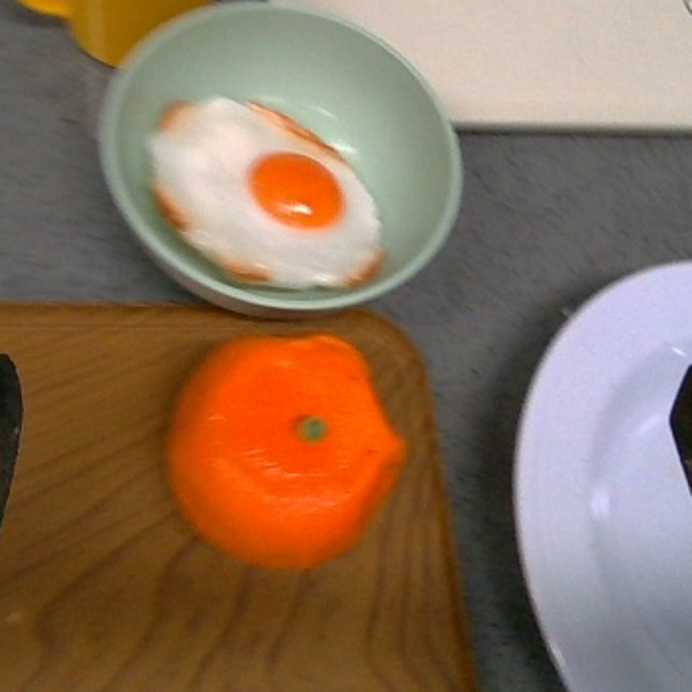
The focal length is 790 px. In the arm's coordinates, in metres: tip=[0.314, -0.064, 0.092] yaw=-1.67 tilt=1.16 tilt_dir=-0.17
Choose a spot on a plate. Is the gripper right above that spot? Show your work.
Plate: at (635, 616)
Spot straight below the gripper: (203, 643)
Offset right in the picture: about 0.154 m
Offset up in the picture: about 0.013 m
Picture right, in the arm's axes = (cos(yaw), sin(yaw)) = (cos(-1.67), sin(-1.67)) = (-0.099, -0.995)
Picture up, in the arm's axes = (-sin(yaw), cos(yaw)) = (0.995, -0.099)
Move = offset right * picture right + offset up * picture up = 0.154 * (-0.099, -0.995) + 0.013 * (0.995, -0.099) = (-0.002, -0.155) m
Goal = tip + move = (0.314, -0.064) + (-0.002, -0.155) = (0.312, -0.219) m
Distance to move = sqrt((-0.002)^2 + (-0.155)^2) = 0.155 m
Lined up (within 0.02 m)? 0.155 >= 0.02, so no
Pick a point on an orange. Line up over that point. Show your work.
Orange: at (286, 455)
Spot straight below the gripper: (203, 643)
Offset right in the picture: about 0.015 m
Offset up in the picture: about 0.040 m
Picture right, in the arm's axes = (cos(yaw), sin(yaw)) = (cos(-1.67), sin(-1.67)) = (-0.099, -0.995)
Picture up, in the arm's axes = (-sin(yaw), cos(yaw)) = (0.995, -0.099)
Move = offset right * picture right + offset up * picture up = 0.015 * (-0.099, -0.995) + 0.040 * (0.995, -0.099) = (0.038, -0.019) m
Goal = tip + move = (0.314, -0.064) + (0.038, -0.019) = (0.352, -0.083) m
Distance to move = sqrt(0.038^2 + (-0.019)^2) = 0.042 m
Lined up before moving (within 0.02 m)? 0.042 >= 0.02, so no
